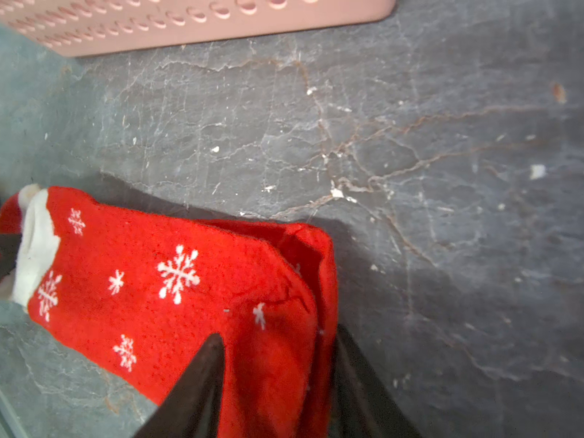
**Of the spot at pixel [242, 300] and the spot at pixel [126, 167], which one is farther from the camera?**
spot at pixel [126, 167]

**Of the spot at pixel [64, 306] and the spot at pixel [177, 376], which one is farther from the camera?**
spot at pixel [64, 306]

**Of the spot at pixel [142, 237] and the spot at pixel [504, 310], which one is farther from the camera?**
spot at pixel [142, 237]

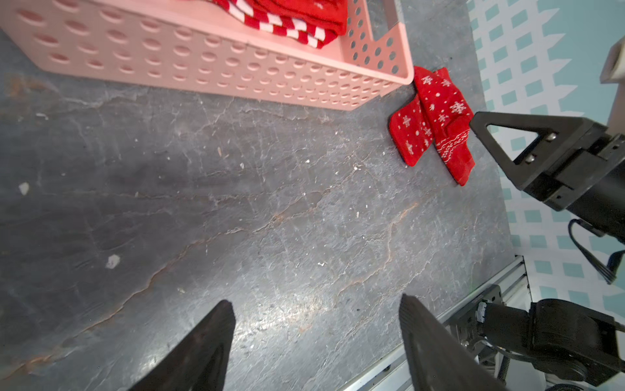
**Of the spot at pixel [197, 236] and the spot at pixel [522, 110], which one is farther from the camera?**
spot at pixel [522, 110]

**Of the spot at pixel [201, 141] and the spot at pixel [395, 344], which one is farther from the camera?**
spot at pixel [395, 344]

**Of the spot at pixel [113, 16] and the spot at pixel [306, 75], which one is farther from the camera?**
spot at pixel [306, 75]

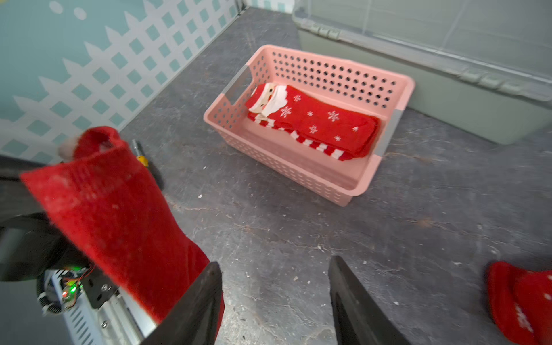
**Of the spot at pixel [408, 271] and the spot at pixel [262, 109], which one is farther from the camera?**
spot at pixel [262, 109]

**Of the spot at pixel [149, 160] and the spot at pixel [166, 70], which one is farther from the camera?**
spot at pixel [166, 70]

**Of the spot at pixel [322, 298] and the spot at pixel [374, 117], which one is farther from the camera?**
spot at pixel [374, 117]

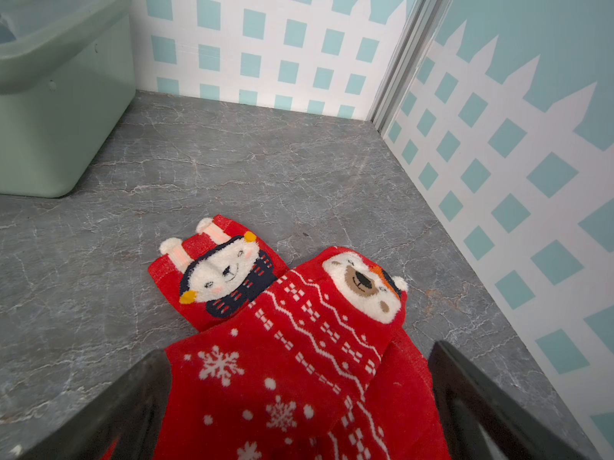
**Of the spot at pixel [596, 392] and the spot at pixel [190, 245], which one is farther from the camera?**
spot at pixel [596, 392]

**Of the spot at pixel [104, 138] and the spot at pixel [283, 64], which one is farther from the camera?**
spot at pixel [283, 64]

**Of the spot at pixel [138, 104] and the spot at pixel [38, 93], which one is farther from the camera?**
spot at pixel [138, 104]

